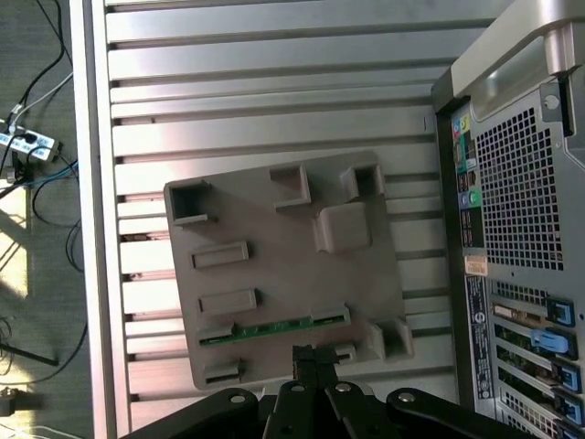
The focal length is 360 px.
pixel [107, 74] vs the white power strip located at [28, 144] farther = The white power strip located at [28, 144].
measured depth of pixel [314, 248] = 36.0 centimetres.
pixel [109, 126] distance from lens = 36.7 centimetres.
